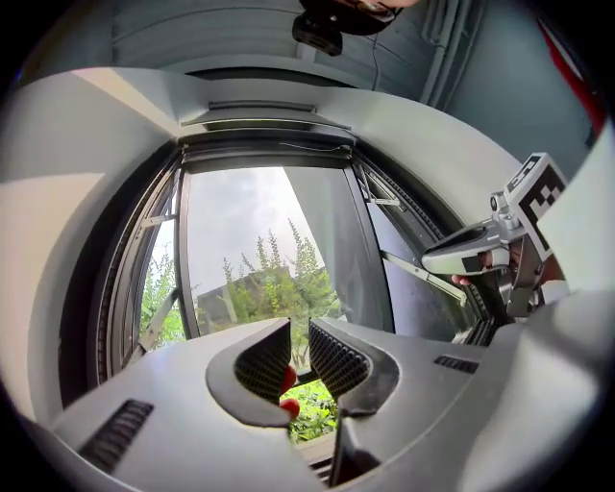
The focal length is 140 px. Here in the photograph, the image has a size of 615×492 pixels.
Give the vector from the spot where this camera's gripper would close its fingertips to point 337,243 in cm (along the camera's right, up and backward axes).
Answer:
(11.3, 6.3, -42.6)

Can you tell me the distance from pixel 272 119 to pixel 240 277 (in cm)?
60.3

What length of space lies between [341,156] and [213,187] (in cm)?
52.5

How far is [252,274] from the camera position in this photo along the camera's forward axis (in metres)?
0.422

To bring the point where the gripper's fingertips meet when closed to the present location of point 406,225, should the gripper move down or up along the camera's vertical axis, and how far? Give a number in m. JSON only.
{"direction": "up", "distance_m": 0.121}

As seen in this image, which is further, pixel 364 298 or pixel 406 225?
pixel 364 298

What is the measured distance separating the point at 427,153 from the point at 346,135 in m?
0.413

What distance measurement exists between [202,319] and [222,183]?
448 mm

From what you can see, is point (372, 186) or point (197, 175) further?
point (372, 186)

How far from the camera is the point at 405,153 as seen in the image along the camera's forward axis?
38.5 centimetres

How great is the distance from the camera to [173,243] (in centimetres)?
33.3

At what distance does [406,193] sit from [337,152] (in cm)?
34.3

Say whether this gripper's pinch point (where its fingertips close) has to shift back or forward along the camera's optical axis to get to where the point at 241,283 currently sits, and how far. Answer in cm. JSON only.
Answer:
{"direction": "forward", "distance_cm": 29.6}

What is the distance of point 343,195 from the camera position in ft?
1.956

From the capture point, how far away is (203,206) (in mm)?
412

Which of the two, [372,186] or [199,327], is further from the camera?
[372,186]

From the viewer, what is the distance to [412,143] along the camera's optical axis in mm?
350

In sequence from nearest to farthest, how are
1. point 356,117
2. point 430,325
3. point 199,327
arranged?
1. point 199,327
2. point 430,325
3. point 356,117

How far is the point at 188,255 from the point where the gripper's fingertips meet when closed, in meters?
0.441

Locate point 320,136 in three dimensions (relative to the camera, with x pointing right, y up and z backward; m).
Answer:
(0.060, 0.439, -0.501)

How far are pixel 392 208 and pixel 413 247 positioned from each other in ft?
0.503

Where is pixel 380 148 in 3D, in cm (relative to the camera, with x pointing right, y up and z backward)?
(29.9, 39.2, -47.9)

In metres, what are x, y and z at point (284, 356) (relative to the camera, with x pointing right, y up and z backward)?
(-0.014, -0.078, -0.088)

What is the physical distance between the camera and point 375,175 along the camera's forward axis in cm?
46.6

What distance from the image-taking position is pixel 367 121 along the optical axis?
49.0 cm

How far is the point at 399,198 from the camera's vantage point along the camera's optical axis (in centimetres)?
39.3

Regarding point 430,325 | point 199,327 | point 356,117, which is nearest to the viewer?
point 199,327
